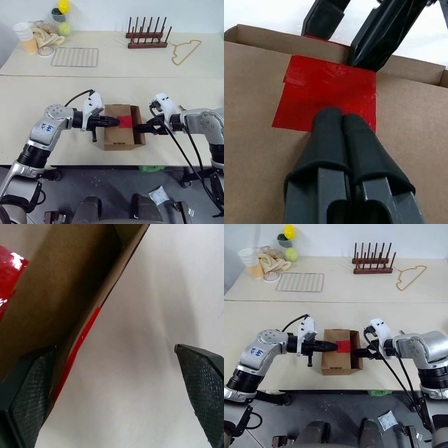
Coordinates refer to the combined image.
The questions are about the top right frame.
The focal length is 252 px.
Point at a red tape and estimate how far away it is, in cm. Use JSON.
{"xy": [328, 93], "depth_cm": 12.4}
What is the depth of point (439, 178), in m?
0.10
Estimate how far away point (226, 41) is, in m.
0.16
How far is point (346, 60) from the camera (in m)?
0.16
